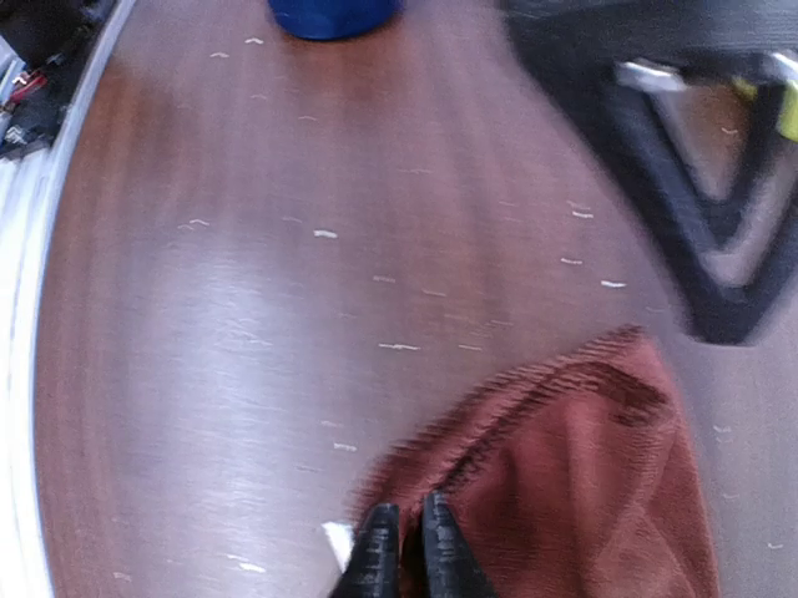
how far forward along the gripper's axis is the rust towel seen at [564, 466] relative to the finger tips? 0.035m
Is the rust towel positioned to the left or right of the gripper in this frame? Right
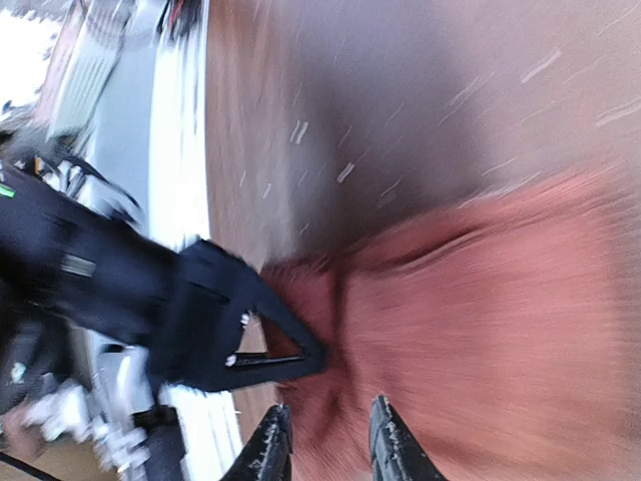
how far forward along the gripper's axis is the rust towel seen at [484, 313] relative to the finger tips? 0.065m
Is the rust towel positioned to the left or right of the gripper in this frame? Right
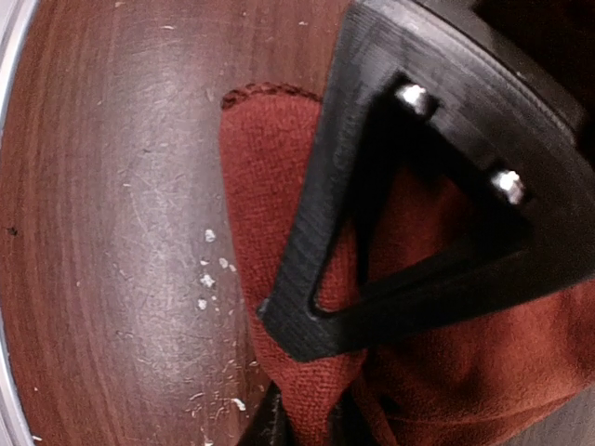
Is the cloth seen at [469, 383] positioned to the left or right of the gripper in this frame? Right
